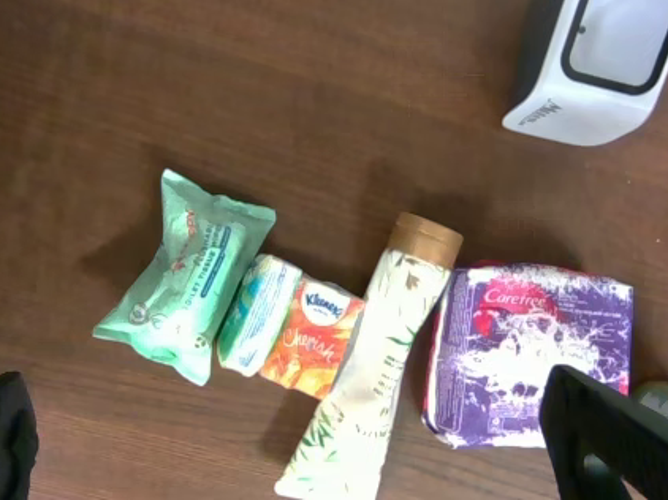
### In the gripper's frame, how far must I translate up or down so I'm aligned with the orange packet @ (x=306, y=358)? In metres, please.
Down 0.167 metres.

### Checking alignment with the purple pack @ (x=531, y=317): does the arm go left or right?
Right.

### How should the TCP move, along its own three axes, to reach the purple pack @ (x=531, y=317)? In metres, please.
Right 0.157 metres, down 0.135 metres, forward 0.202 metres.

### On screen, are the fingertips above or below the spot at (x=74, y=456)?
Above.

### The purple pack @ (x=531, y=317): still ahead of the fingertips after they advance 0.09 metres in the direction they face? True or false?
True.

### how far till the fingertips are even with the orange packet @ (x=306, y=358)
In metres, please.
0.198 metres.

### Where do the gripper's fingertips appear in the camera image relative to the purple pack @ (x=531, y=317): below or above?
Below.

